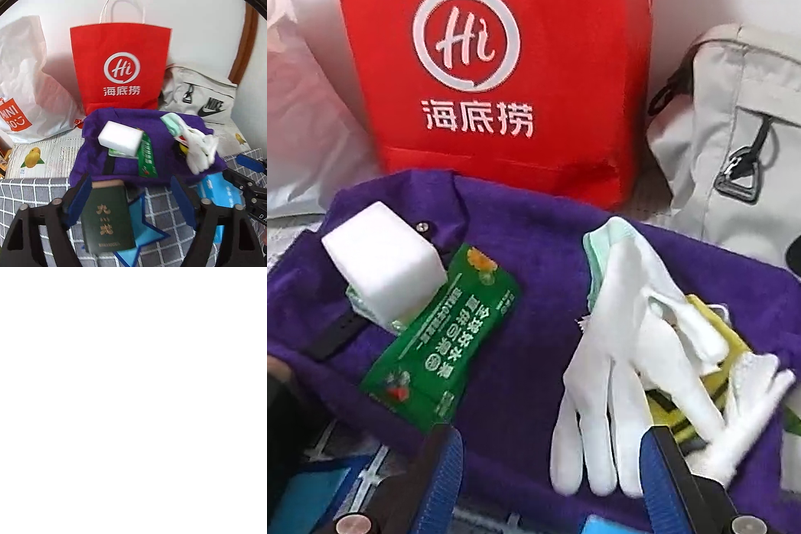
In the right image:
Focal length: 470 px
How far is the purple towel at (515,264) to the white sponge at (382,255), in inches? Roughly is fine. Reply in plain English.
The actual distance between the purple towel at (515,264) and the white sponge at (382,255) is close to 4 inches.
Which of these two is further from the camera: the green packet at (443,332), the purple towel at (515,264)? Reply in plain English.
Of the green packet at (443,332) and the purple towel at (515,264), the more remote from the camera is the purple towel.
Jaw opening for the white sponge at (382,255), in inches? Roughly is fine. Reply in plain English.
The white sponge at (382,255) measures 2 inches across.
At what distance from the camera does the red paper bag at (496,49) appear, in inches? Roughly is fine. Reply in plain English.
The red paper bag at (496,49) appears at a camera distance of 11 inches.
